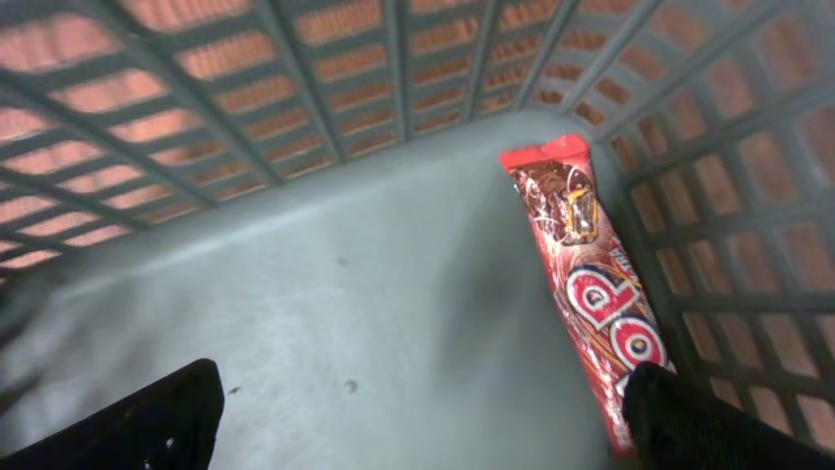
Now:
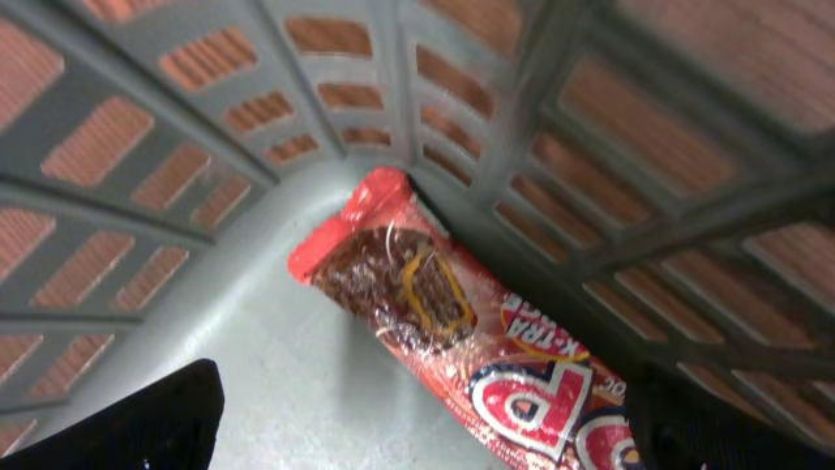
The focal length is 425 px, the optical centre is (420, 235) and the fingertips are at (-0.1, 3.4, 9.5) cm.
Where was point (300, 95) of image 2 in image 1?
[589, 76]
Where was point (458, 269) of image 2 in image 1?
[599, 208]
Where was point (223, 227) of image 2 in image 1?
[481, 117]
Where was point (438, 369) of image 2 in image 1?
[559, 254]
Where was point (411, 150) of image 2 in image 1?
[607, 134]
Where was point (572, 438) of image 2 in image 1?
[611, 322]
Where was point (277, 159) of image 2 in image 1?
[534, 98]
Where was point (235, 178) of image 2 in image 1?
[511, 95]
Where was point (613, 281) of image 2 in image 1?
[685, 249]
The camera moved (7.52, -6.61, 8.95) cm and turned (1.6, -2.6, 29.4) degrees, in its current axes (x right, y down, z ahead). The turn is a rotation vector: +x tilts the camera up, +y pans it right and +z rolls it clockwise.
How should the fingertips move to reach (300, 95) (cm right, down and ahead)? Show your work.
In image 1: (589, 76)
Lens distortion: small
With the camera's turn undone = (589, 76) rotated by (-1.6, 2.6, -29.4) degrees = (511, 20)
Shift in x = 511 - 300 = 211 px
Pixels from centre = 511 - 420 = 91 px
Depth = (focal length · move right - pixels from centre · move ahead) / shift = (425 · 7.52 - 91 · 8.95) / 211 = (3196 - 814.45) / 211 = 2381.55 / 211 = 11.3 cm
Right of the camera = (x - centre x) · depth / focal length = (300 - 420) · 11.3 / 425 = -3.2 cm
Down from the camera = (y - centre y) · depth / focal length = (95 - 235) · 11.3 / 425 = -3.7 cm
Offset = (right, down, depth) - fingertips = (-3.2, -3.7, 11.3) - (-0.1, 3.4, 9.5) = (-3.1, -7.1, 1.8) cm
Between the fingers? no
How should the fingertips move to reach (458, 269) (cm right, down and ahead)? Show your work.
In image 1: (599, 208)
Lens distortion: small
With the camera's turn undone = (599, 208) rotated by (-1.6, 2.6, -29.4) degrees = (586, 129)
Shift in y = 129 - 269 = -140 px
Pixels from centre = 129 - 235 = -106 px
Depth = (focal length · move down - pixels from centre · move ahead) / shift = (425 · (-6.61) - (-106) · 8.95) / (-140) = (-2809.25 - (-948.7)) / (-140) = -1860.55 / (-140) = 13.3 cm
Right of the camera = (x - centre x) · depth / focal length = (458 - 420) · 13.3 / 425 = 1.2 cm
Down from the camera = (y - centre y) · depth / focal length = (269 - 235) · 13.3 / 425 = 1.1 cm
Offset = (right, down, depth) - fingertips = (1.2, 1.1, 13.3) - (-0.1, 3.4, 9.5) = (1.3, -2.3, 3.8) cm
Between the fingers? no
